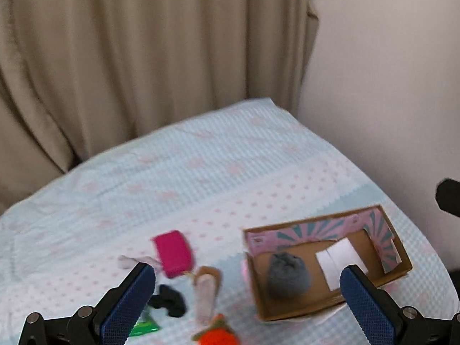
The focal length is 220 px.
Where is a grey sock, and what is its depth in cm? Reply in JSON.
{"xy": [288, 275], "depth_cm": 38.6}
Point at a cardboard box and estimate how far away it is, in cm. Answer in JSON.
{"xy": [318, 297], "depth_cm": 41.9}
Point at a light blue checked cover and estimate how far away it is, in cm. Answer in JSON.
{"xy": [213, 175], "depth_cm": 63.2}
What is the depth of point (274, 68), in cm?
84.8
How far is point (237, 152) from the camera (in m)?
0.685
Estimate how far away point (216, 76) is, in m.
0.754
